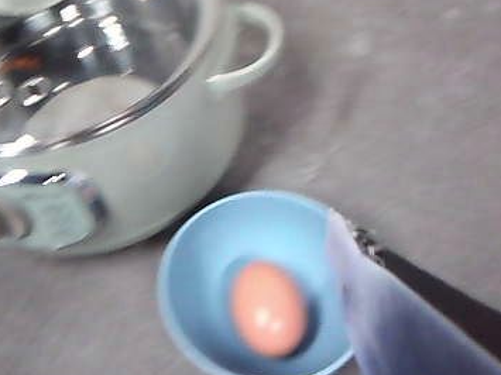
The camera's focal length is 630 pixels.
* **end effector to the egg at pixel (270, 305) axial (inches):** 7.4
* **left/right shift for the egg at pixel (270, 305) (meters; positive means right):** +0.064
